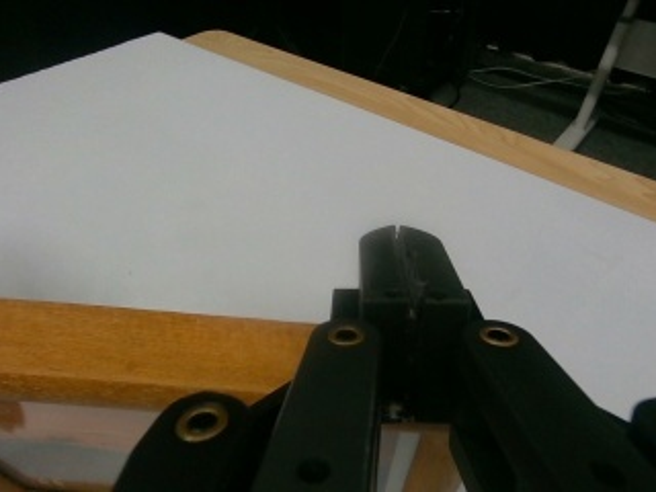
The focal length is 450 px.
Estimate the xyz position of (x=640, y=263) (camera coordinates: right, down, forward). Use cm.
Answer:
(20.6, 1.1, 28.1)

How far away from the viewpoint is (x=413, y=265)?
91 mm

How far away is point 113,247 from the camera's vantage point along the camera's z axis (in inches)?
11.78

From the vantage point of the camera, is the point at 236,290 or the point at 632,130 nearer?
the point at 236,290

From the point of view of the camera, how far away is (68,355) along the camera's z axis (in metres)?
0.106

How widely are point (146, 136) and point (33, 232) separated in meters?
0.129

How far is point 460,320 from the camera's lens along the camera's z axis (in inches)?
3.11

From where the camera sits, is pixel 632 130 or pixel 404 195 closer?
pixel 404 195

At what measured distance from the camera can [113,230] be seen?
0.310 meters

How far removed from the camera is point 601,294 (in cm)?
26.4

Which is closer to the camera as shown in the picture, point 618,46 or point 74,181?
point 74,181

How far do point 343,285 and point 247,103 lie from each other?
0.251m

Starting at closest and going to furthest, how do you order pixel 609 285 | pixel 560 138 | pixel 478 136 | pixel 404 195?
pixel 609 285, pixel 404 195, pixel 478 136, pixel 560 138

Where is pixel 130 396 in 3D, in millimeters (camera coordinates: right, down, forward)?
(-44, 34, 101)

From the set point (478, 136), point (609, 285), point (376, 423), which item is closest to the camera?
point (376, 423)

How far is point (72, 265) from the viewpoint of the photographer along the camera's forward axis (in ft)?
0.944

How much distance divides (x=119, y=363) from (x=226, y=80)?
0.427 metres

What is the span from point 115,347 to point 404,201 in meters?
0.251

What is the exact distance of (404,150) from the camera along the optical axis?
0.379 meters

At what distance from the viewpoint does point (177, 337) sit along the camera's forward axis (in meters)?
0.114

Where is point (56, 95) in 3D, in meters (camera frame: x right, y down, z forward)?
(-0.267, -0.149, 0.451)

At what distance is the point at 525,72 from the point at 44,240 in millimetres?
2154

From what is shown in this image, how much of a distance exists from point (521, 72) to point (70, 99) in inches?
79.31
